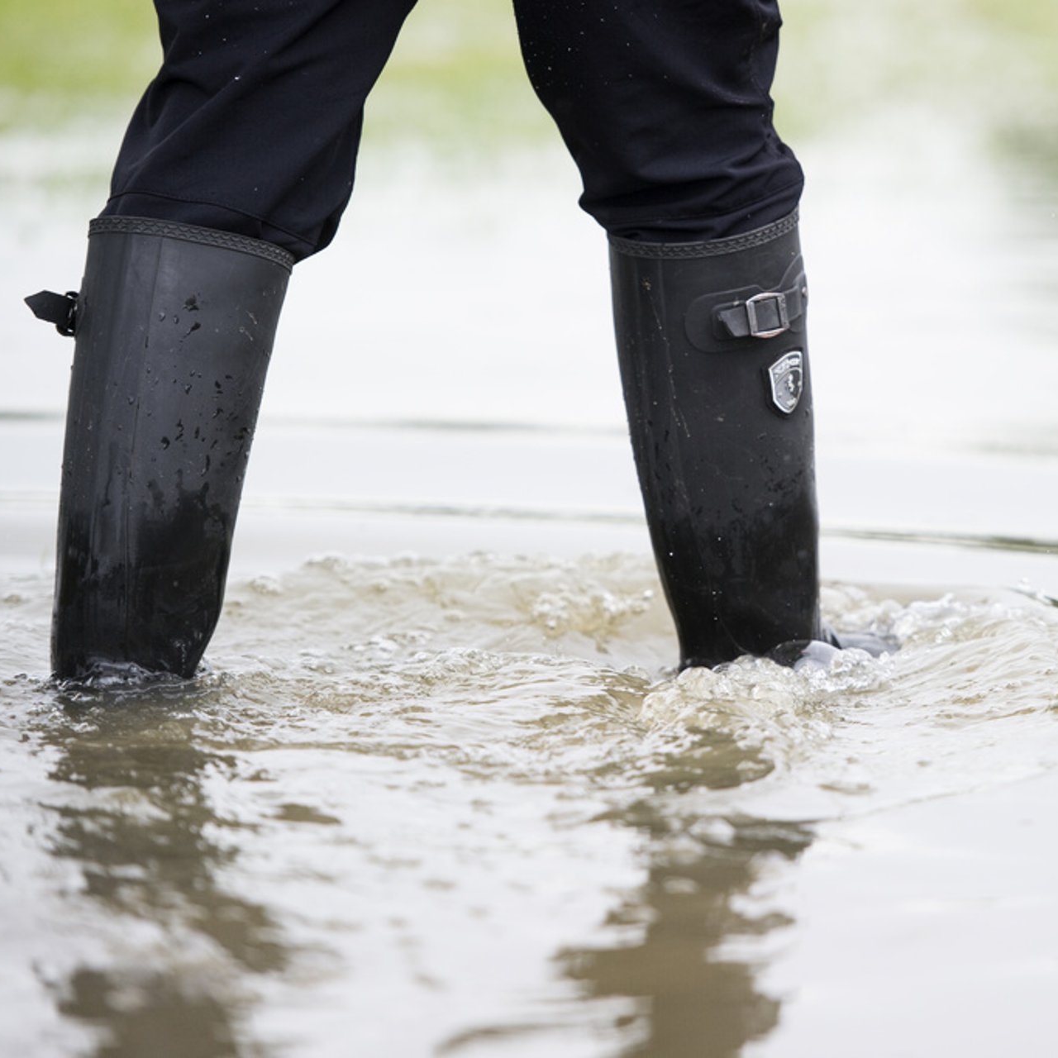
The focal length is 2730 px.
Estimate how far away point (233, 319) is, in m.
1.824
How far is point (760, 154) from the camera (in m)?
1.934
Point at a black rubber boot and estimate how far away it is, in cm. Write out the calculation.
Location: (157, 436)
Opposite edges: (121, 671), (185, 224)
Apparent size = √((185 - 121)² + (671 - 224)²) = 452 px
True size ≈ 30.0 cm
Depth = focal length · true size / apparent size = 2730 · 30.0 / 452 = 181.2 cm
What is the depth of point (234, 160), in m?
1.796
